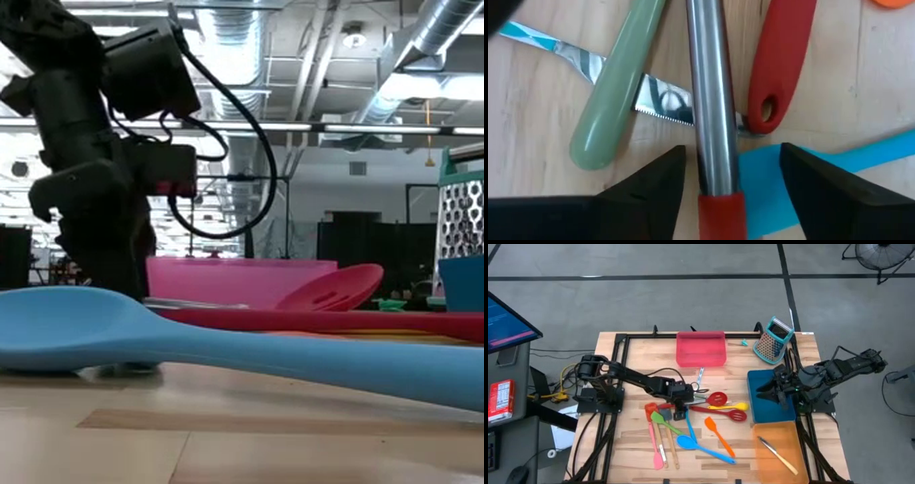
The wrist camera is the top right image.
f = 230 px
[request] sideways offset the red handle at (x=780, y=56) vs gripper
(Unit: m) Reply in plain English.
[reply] Seen from the wrist camera, the red handle at (x=780, y=56) is offset from the fingertips by 0.019 meters right.
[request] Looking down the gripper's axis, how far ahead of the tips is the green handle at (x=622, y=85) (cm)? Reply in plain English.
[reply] The along-axis distance from the fingertips to the green handle at (x=622, y=85) works out to 0.7 centimeters.
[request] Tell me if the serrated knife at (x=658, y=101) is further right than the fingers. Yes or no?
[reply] no
